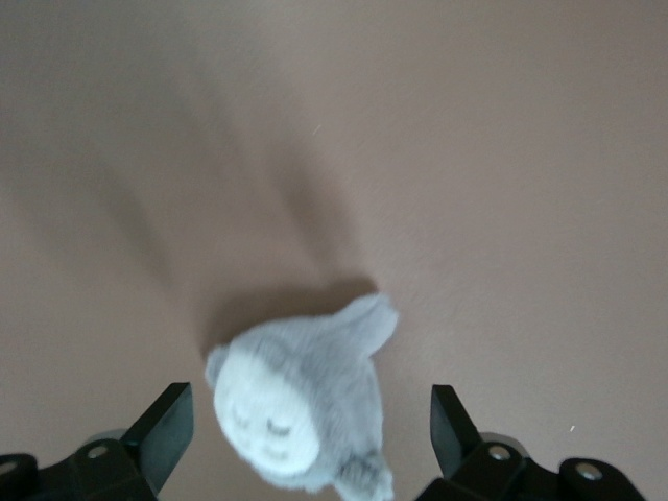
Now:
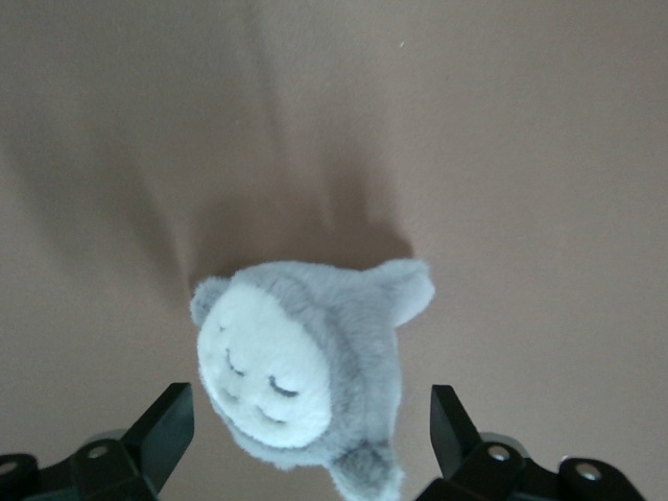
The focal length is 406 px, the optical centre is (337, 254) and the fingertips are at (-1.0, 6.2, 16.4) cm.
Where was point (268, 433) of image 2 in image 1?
[278, 467]
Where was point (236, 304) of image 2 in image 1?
[234, 367]
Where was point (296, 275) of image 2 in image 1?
[276, 334]
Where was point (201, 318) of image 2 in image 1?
[214, 382]
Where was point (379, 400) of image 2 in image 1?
[356, 420]
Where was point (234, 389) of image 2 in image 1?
[245, 437]
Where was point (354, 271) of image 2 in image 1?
[324, 317]
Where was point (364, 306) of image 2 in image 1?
[333, 347]
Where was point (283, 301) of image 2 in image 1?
[267, 359]
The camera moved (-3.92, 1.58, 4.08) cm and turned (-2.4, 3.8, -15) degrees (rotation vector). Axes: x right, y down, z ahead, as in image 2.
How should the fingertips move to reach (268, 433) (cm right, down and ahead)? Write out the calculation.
Same point in image 1: (278, 467)
Lens distortion: small
Without the rotation = (278, 467) rotated by (2.4, -3.8, 15) degrees = (201, 423)
Parallax in x = 201 - 268 = -67 px
Pixels from centre = 201 - 337 = -136 px
Depth = (focal length · move right - pixels from centre · move ahead) / parallax = (406 · (-3.92) - (-136) · 4.08) / (-67) = (-1591.52 - (-554.88)) / (-67) = -1036.64 / (-67) = 15.5 cm
Right of the camera = (x - centre x) · depth / focal length = (268 - 337) · 15.5 / 406 = -2.6 cm
Down from the camera = (y - centre y) · depth / focal length = (433 - 254) · 15.5 / 406 = 6.8 cm
Offset = (right, down, depth) - fingertips = (-2.6, 6.8, 15.5) - (-1.0, 6.2, 16.4) = (-1.6, 0.6, -0.9) cm
Between the fingers? yes
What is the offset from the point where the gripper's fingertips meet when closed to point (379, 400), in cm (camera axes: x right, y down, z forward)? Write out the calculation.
Same point in image 1: (356, 420)
Lens distortion: small
Without the rotation = (356, 420) rotated by (2.4, -3.8, 15) degrees = (288, 397)
Parallax in x = 288 - 379 = -91 px
Pixels from centre = 288 - 337 = -49 px
Depth = (focal length · move right - pixels from centre · move ahead) / parallax = (406 · (-3.92) - (-49) · 4.08) / (-91) = (-1591.52 - (-199.92)) / (-91) = -1391.6 / (-91) = 15.3 cm
Right of the camera = (x - centre x) · depth / focal length = (379 - 337) · 15.3 / 406 = 1.6 cm
Down from the camera = (y - centre y) · depth / focal length = (400 - 254) · 15.3 / 406 = 5.5 cm
Offset = (right, down, depth) - fingertips = (1.6, 5.5, 15.3) - (-1.0, 6.2, 16.4) = (2.6, -0.7, -1.1) cm
Between the fingers? maybe
